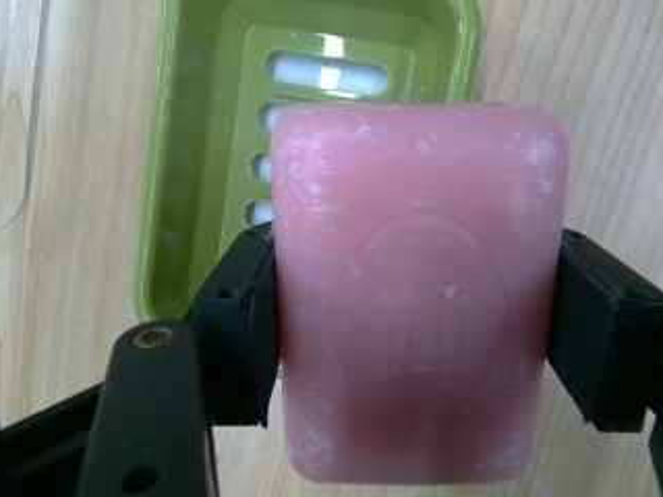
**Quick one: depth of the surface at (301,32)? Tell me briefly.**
Close to 6.2 inches.

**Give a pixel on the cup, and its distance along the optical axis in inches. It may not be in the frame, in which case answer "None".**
None

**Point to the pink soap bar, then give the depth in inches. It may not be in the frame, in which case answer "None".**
(419,288), 2.7 inches

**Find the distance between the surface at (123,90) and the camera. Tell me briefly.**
It's 7.0 inches away.

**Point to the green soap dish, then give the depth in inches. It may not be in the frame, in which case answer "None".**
(195,156), 5.9 inches

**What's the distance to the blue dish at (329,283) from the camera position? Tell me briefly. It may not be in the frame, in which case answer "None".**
None

